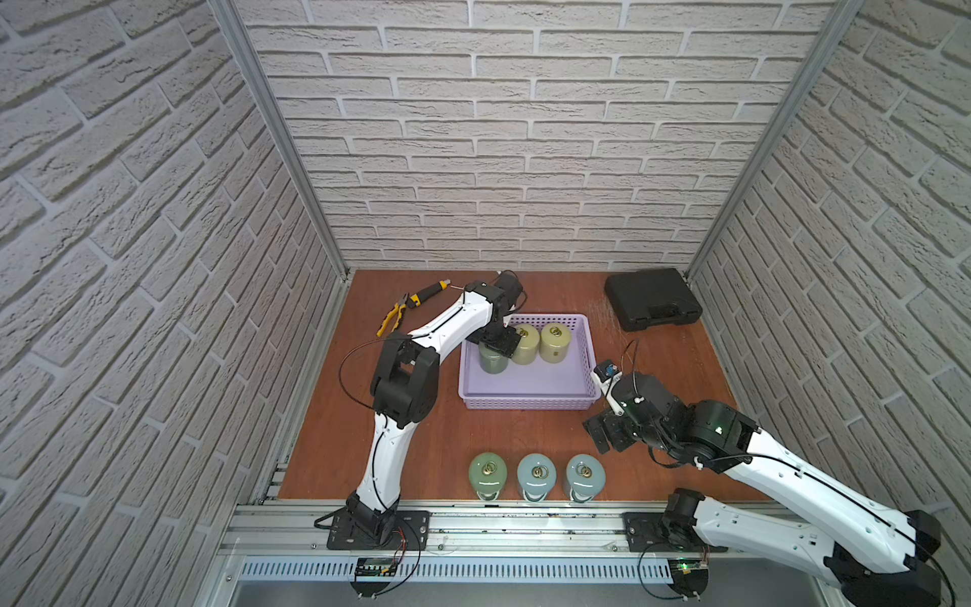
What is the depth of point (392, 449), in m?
0.598
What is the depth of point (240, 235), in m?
0.770
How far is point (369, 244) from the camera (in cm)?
118.1
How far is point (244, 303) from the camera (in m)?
0.785
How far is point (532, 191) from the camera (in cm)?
103.9
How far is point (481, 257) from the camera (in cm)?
122.8
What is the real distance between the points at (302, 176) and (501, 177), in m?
0.530
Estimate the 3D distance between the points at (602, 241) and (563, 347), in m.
0.417
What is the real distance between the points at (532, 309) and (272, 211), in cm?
73.4
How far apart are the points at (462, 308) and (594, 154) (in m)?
0.591
